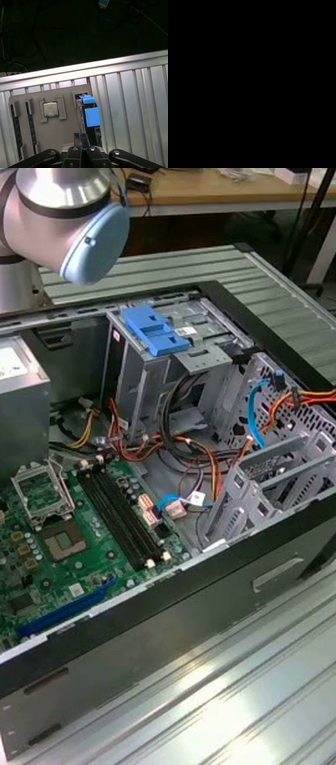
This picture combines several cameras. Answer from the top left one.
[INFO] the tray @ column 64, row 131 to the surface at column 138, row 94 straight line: 21.1 cm
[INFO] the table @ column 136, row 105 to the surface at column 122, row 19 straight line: 107.7 cm
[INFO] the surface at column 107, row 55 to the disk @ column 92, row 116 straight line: 108.2 cm
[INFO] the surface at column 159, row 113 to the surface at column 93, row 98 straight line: 26.3 cm
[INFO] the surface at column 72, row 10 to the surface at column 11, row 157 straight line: 118.4 cm
